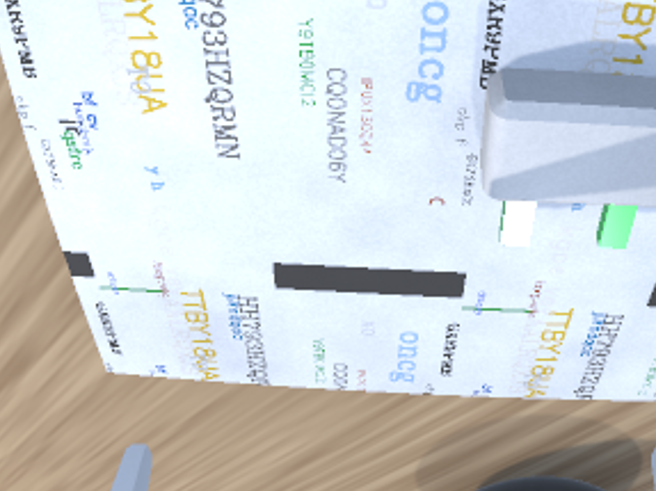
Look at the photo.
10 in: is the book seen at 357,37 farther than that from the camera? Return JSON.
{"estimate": false}
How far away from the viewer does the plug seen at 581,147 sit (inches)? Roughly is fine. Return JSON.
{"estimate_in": 6}
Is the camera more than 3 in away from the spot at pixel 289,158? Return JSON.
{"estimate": true}
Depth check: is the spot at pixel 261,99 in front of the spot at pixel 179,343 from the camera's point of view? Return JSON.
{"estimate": true}
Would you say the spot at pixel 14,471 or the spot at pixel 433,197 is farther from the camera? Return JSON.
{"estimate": "spot at pixel 14,471"}
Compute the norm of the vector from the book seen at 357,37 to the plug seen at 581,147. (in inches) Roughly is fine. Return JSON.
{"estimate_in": 2}
